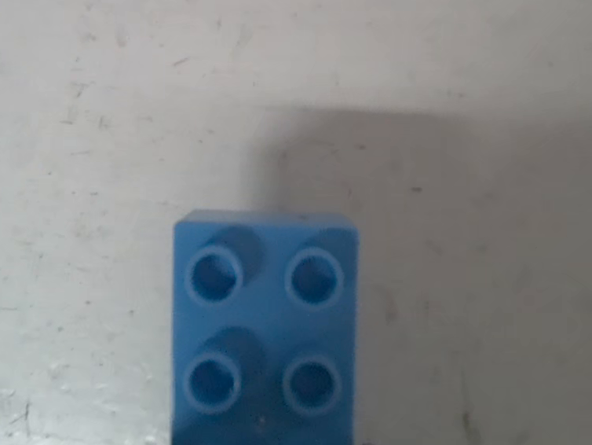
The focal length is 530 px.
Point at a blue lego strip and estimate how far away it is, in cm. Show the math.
Location: (262, 270)
Opposite edges: (173, 413), (352, 418)
Span in pixels = sqrt((352 - 173)^2 + (418 - 413)^2) = 179 px
Physical span: about 3.0 cm
Depth = focal length * physical span / span in pixels = 530 * 3.0 / 179 = 8.9 cm
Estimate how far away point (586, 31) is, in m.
0.124
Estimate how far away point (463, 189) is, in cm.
12.5
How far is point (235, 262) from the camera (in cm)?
8.6
